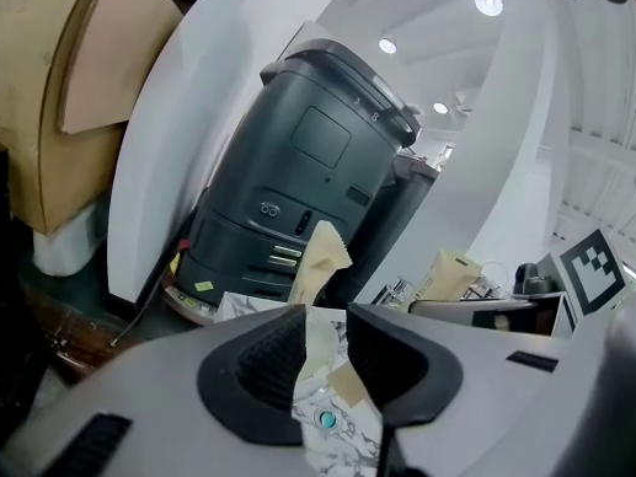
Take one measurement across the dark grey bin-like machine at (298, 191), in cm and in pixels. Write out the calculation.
Actual size ~ 50.7 cm
Endpoints: (228, 147), (357, 229)
Apparent size = sqrt((357 - 228)**2 + (229 - 147)**2) = 153 px
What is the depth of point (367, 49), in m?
4.270
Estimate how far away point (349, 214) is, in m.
0.648
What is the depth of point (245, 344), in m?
0.062
